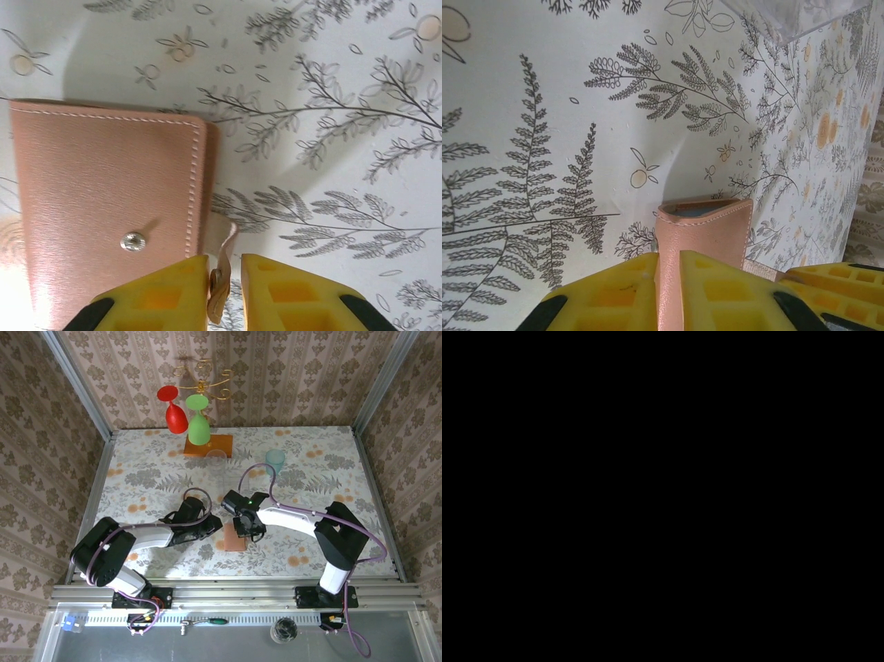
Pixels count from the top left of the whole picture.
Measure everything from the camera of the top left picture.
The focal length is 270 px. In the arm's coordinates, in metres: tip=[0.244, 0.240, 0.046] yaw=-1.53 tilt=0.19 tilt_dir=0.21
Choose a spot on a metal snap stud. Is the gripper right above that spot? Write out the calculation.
Metal snap stud: pixel (133, 240)
Where the gripper would land: (227, 223)
Error right in the image ≈ -0.037 m
Error up in the image ≈ 0.004 m
Image right, in the arm's axes = (cos(yaw), sin(yaw)) = (cos(-1.53), sin(-1.53)) = (0.041, -0.999)
Image up, in the arm's axes = (-sin(yaw), cos(yaw)) = (0.999, 0.041)
Move = error right × image right + error up × image up = -0.037 × (0.041, -0.999) + 0.004 × (0.999, 0.041) = (0.002, 0.037) m
New position = tip + move = (0.244, 0.240) + (0.002, 0.037) = (0.246, 0.277) m
Length of the move = √(0.002² + 0.037²) = 0.037 m
Lined up (within 0.02 m)? 0.037 ≥ 0.02, so no
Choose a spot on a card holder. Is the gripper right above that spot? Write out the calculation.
Card holder: pixel (104, 200)
Where the gripper would land: (227, 223)
Error right in the image ≈ -0.045 m
Error up in the image ≈ 0.021 m
Image right, in the arm's axes = (cos(yaw), sin(yaw)) = (cos(-1.53), sin(-1.53)) = (0.041, -0.999)
Image up, in the arm's axes = (-sin(yaw), cos(yaw)) = (0.999, 0.041)
Move = error right × image right + error up × image up = -0.045 × (0.041, -0.999) + 0.021 × (0.999, 0.041) = (0.019, 0.046) m
New position = tip + move = (0.244, 0.240) + (0.019, 0.046) = (0.263, 0.286) m
Length of the move = √(0.019² + 0.046²) = 0.050 m
Lined up (within 0.02 m)? 0.050 ≥ 0.02, so no
